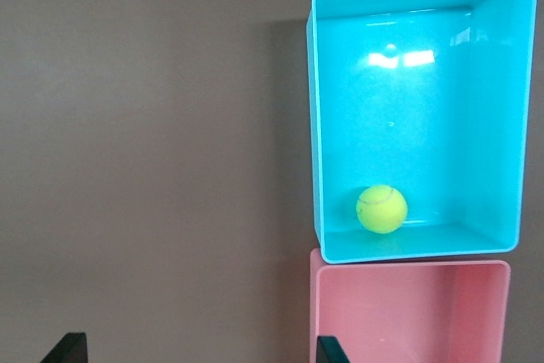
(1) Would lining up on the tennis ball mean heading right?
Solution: yep
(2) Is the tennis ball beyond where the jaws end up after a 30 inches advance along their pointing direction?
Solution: nope
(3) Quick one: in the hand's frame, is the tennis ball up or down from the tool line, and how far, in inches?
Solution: up by 0.4 inches
